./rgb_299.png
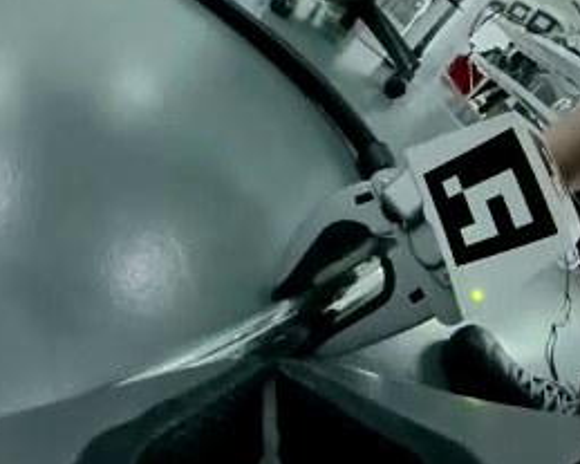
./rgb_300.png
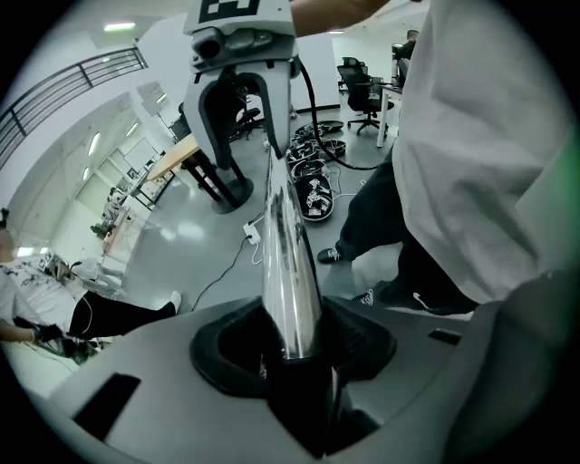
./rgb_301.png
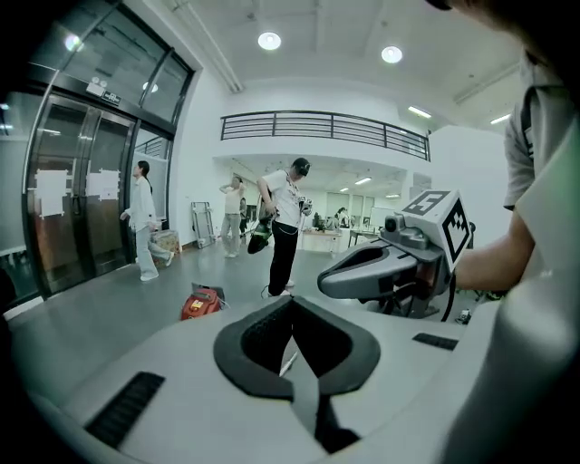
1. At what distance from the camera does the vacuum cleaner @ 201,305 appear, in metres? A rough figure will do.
0.70
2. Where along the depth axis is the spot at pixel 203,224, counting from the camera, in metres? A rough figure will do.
3.14
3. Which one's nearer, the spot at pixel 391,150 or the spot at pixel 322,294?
spot at pixel 322,294
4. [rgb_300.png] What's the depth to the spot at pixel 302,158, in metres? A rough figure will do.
1.41
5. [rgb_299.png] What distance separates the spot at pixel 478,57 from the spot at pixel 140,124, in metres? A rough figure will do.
3.28
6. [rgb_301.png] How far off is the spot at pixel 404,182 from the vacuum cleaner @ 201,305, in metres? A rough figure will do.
4.62
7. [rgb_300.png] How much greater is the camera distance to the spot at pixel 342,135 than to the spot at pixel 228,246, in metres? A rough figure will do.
0.57
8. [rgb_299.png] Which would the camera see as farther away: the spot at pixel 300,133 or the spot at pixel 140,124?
spot at pixel 300,133
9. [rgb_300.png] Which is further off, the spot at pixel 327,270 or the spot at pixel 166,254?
spot at pixel 166,254
